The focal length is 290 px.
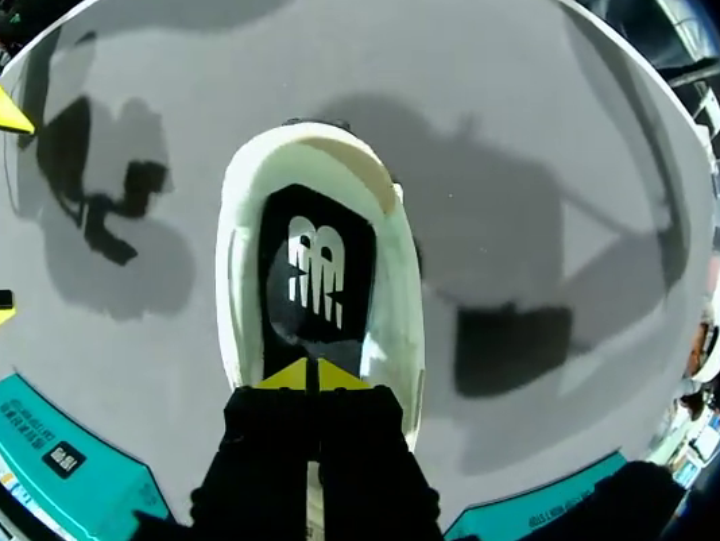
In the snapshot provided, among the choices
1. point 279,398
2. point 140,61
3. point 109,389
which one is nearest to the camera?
point 279,398

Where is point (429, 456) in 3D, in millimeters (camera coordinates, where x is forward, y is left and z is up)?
(221, -70, -174)

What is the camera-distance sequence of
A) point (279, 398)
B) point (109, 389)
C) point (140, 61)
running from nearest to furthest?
point (279, 398) → point (140, 61) → point (109, 389)

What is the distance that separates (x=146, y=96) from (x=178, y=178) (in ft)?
0.301

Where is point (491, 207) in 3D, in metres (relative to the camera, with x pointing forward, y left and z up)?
(0.186, -0.095, 0.044)

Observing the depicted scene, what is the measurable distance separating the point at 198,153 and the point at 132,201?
2.86 inches

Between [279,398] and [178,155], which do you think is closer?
[279,398]

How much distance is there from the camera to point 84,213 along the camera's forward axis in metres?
0.167

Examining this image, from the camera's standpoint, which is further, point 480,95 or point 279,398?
point 480,95

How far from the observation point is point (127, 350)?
191mm

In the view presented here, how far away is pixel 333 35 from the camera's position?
159 millimetres

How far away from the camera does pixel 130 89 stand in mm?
151

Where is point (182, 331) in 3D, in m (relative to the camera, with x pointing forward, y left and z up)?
(0.190, 0.137, -0.050)

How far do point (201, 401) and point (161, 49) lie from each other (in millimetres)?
319

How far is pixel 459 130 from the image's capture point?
176 mm

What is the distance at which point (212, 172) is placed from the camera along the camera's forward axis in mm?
172

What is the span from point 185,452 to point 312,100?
1.136 ft

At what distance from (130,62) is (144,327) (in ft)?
0.826

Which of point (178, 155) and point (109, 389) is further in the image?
point (109, 389)

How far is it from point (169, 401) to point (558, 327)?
358 mm

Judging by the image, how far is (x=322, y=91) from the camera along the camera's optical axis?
0.547ft

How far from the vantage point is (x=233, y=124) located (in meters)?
0.167

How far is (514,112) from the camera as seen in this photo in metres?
0.174
